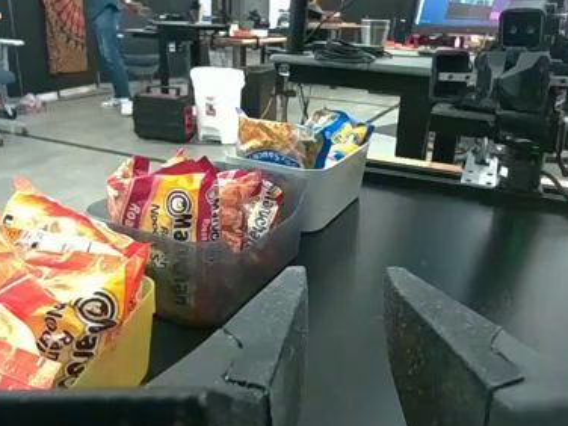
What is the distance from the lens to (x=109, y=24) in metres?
4.53

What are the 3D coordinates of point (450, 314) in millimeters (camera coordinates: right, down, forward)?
(27, 17, 79)

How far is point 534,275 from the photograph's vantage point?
0.50 meters

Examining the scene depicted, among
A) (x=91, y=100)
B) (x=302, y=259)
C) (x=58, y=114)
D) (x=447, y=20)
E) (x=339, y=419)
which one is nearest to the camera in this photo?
(x=339, y=419)

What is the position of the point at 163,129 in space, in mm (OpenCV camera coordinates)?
(-1021, -719, 4216)

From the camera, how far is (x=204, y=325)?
40.7 centimetres

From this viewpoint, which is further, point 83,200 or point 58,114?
point 58,114

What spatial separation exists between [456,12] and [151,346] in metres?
1.01

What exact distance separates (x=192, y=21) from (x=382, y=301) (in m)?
4.46

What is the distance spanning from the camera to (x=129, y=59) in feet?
15.58

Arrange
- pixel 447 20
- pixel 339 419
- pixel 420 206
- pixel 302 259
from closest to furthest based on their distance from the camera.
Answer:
pixel 339 419 < pixel 302 259 < pixel 420 206 < pixel 447 20

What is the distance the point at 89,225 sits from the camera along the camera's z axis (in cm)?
31.1

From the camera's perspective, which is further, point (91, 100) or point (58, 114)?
point (91, 100)

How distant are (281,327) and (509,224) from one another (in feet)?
2.03

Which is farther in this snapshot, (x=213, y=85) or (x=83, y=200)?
(x=213, y=85)

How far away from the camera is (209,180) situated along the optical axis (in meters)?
0.38

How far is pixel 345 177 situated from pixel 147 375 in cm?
35.7

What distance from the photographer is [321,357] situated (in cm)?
37.4

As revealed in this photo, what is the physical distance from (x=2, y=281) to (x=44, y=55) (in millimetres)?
5749

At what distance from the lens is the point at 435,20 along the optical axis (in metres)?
1.02

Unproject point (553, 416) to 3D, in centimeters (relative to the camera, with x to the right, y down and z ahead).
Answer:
(2.6, 2.0, 4.6)

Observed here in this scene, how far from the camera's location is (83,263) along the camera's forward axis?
0.27 meters

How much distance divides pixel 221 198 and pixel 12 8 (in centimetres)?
561.7
